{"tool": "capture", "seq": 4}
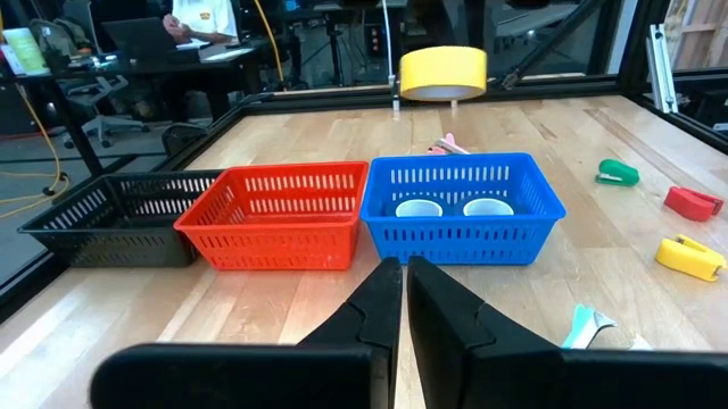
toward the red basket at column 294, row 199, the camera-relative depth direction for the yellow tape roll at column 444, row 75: farther
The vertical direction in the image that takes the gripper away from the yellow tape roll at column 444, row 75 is down.
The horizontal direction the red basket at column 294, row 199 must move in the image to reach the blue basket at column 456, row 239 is right.
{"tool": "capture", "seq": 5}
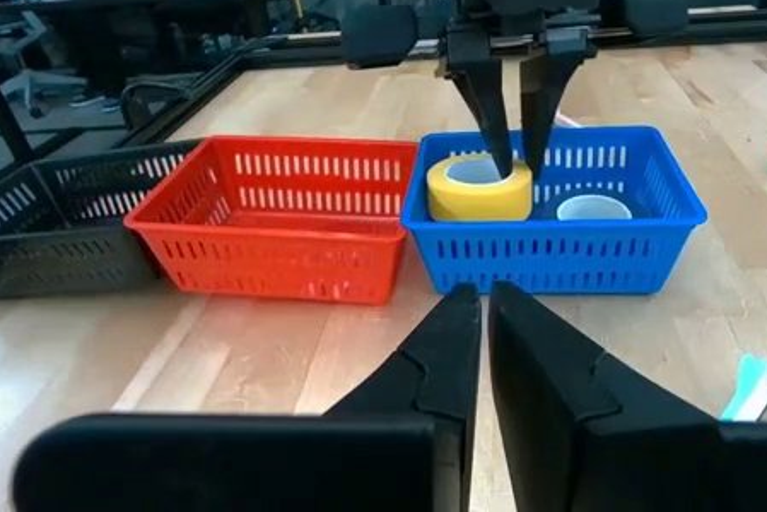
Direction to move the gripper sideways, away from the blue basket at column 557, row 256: left.
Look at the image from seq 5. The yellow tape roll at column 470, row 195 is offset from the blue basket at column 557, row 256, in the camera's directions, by 4 centimeters left, 3 centimeters up and 3 centimeters forward.
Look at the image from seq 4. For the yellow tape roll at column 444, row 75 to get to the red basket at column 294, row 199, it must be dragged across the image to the left.
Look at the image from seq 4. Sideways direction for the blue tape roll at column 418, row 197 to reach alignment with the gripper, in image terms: left.
